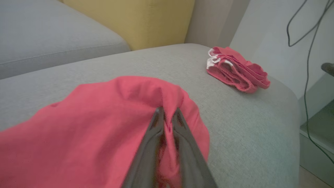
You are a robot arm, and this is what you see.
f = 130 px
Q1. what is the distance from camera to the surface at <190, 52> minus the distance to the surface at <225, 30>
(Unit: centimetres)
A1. Around -18.9 cm, I think.

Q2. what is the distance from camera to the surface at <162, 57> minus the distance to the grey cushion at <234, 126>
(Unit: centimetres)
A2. Around 14.5 cm, I think.

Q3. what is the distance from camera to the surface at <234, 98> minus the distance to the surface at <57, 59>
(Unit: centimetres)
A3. Around -9.8 cm, I think.

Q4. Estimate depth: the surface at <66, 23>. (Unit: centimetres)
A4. It's roughly 48.7 cm from the lens.

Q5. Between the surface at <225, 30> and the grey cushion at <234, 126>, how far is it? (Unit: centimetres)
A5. 61.3 cm

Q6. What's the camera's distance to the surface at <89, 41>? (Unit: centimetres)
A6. 44.7 cm.

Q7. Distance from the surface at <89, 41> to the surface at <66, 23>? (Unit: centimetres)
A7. Roughly 16.1 cm in a straight line.

